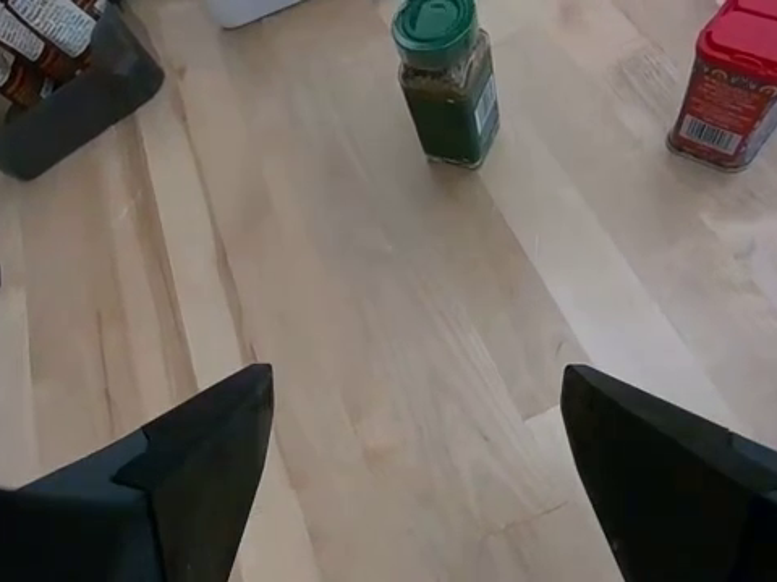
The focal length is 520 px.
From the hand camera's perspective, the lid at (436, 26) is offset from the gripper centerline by ninety millimetres up.
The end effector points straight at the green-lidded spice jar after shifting thirty-three millimetres right and sixty-four millimetres up.
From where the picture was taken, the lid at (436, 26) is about two hundred sixty-six millimetres away.
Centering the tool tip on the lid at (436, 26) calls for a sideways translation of twenty-five millimetres right.
